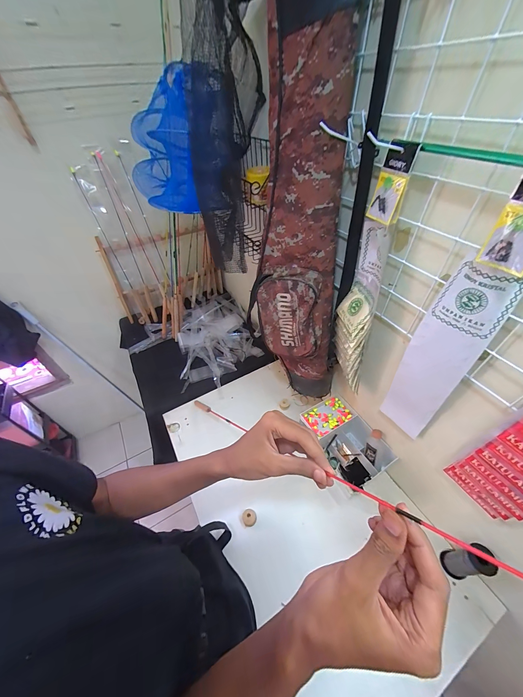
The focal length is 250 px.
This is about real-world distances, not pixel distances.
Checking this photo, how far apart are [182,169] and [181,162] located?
0.02 metres

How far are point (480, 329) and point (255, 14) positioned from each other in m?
0.68

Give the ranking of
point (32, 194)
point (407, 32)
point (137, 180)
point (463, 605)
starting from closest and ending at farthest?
point (407, 32), point (463, 605), point (137, 180), point (32, 194)

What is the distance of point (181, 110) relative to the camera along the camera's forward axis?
1.935 feet

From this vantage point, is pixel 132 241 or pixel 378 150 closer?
pixel 378 150

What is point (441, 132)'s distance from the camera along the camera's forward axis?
1.055 feet

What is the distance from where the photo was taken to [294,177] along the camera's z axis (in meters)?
0.43

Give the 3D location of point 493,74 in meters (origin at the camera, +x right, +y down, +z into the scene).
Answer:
(0.244, -0.289, 0.266)

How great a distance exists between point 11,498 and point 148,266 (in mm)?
973

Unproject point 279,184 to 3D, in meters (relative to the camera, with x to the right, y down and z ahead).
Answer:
(0.032, -0.295, 0.454)

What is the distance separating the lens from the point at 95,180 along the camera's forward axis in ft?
2.81

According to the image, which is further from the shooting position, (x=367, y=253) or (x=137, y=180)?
(x=137, y=180)

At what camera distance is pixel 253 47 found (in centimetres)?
53.2

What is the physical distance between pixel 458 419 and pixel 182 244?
1113 millimetres

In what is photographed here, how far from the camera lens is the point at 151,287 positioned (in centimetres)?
114.3

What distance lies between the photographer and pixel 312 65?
34.6 centimetres

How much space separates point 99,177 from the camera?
0.85m

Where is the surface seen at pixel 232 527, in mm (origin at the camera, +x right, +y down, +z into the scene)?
(-72, 445, 626)

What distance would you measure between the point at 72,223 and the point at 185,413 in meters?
0.78

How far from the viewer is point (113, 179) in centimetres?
86.3

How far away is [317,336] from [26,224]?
1128mm

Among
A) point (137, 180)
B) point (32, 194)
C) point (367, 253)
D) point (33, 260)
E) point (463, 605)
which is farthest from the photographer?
point (33, 260)

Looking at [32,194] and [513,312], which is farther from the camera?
[32,194]
